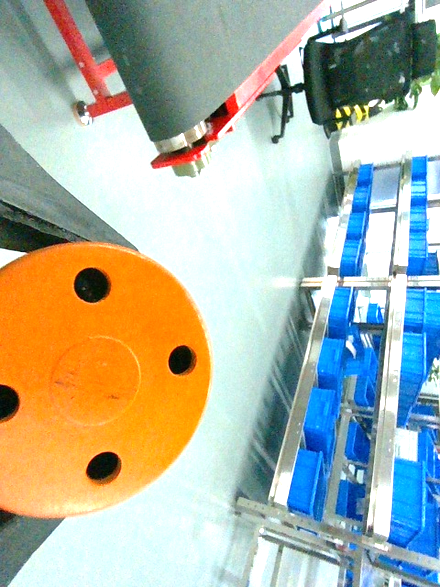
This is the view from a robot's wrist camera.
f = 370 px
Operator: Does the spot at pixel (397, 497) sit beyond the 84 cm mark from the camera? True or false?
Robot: True
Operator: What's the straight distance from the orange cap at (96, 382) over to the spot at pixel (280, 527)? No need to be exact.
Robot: Estimated: 269 cm.
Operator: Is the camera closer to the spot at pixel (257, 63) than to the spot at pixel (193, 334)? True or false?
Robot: False
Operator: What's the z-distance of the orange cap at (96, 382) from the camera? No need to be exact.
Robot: I'd estimate 7 cm.
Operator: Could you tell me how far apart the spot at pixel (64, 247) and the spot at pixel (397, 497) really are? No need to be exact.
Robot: Roughly 245 cm in a straight line.
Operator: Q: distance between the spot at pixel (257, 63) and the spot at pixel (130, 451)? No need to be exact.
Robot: They're about 79 cm apart.
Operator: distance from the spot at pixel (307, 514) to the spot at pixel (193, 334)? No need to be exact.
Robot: That's roughly 257 cm.
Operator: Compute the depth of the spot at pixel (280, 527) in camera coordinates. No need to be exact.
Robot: I'd say 230 cm.
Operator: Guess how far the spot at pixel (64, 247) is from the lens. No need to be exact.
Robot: I'd say 7 cm.
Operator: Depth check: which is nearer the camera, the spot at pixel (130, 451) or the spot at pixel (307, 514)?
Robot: The spot at pixel (130, 451) sits closer.
